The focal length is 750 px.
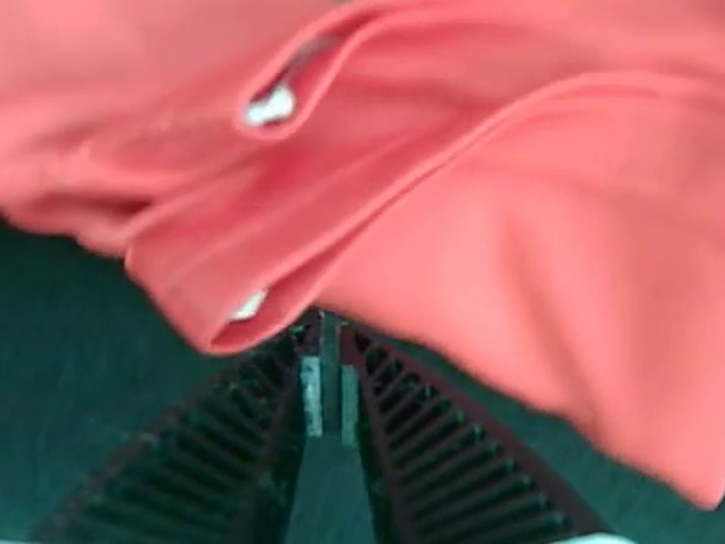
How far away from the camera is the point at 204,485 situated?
94 mm

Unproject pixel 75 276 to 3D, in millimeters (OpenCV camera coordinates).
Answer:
(-67, 1, 176)

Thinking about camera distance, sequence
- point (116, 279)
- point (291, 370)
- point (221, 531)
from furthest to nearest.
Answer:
point (116, 279)
point (291, 370)
point (221, 531)

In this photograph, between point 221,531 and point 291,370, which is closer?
point 221,531

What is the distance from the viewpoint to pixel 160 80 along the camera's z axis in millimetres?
133

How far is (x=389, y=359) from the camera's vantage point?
0.390 ft

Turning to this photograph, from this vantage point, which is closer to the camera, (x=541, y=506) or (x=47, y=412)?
(x=541, y=506)

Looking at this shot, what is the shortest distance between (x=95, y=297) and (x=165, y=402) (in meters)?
0.032

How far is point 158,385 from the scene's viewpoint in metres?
0.188

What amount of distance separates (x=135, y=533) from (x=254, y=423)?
0.91 inches

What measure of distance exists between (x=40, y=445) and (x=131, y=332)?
0.043m

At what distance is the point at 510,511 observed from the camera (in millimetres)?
91

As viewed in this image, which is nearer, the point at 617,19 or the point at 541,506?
the point at 541,506

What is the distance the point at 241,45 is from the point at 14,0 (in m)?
0.040

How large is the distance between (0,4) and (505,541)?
11.8 centimetres

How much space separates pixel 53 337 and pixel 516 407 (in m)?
0.111

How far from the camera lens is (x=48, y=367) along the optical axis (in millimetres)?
187

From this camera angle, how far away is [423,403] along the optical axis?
10.9 centimetres

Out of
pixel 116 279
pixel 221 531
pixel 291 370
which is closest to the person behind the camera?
pixel 221 531

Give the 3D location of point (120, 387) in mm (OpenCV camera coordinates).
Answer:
(-60, 28, 189)

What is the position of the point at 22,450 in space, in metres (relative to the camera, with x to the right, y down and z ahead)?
(-0.087, 0.045, 0.197)

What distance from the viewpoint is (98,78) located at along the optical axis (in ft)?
0.438

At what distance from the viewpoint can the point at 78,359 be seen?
0.609ft
